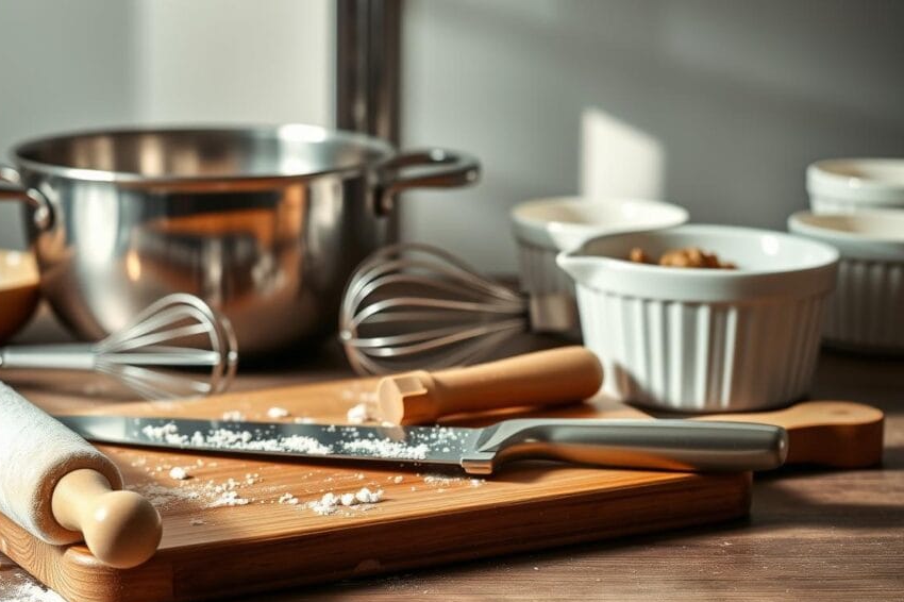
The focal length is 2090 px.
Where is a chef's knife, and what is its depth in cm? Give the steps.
Pixel: (465, 442)
Edge pixels: (62, 420), (781, 448)
Apparent span = √((781 - 62)² + (448 - 420)²) = 720 px
True span ≈ 32.8 cm
Distance from the camera = focal length · true span / apparent span = 2090 · 32.8 / 720 = 95.2 cm
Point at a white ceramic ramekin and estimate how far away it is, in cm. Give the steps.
Pixel: (705, 316)
Edge pixels: (581, 312), (822, 320)
Apparent span = √((822 - 581)² + (320 - 312)²) = 241 px
True span ≈ 12.3 cm
Distance from the camera = focal length · true span / apparent span = 2090 · 12.3 / 241 = 106.7 cm
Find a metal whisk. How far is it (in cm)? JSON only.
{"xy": [145, 352], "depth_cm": 118.0}
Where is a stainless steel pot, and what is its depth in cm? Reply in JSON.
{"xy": [202, 217], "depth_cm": 112.6}
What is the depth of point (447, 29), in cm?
143.6
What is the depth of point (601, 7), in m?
1.44
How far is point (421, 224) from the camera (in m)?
1.48
